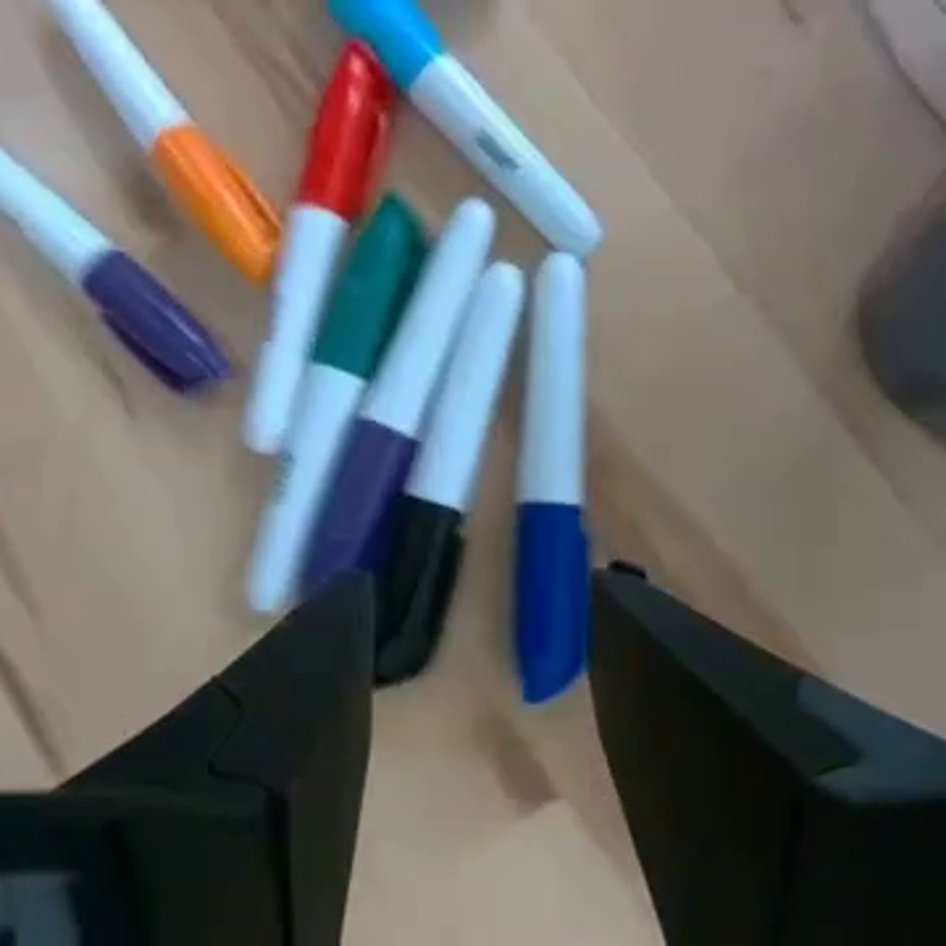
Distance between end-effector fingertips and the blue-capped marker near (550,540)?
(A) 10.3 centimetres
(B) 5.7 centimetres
B
